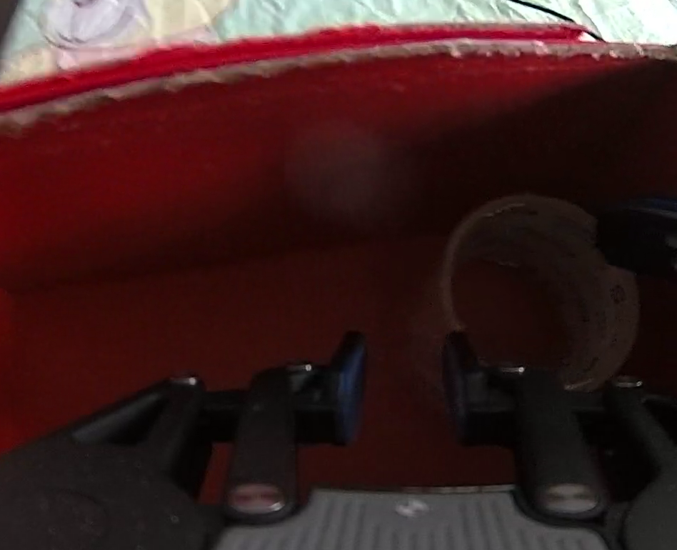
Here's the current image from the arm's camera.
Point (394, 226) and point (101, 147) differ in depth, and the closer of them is point (101, 147).
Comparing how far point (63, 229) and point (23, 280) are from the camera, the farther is point (23, 280).
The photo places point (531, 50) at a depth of 5.3 in.
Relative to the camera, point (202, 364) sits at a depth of 8.7 in.
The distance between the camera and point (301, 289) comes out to 9.3 in.
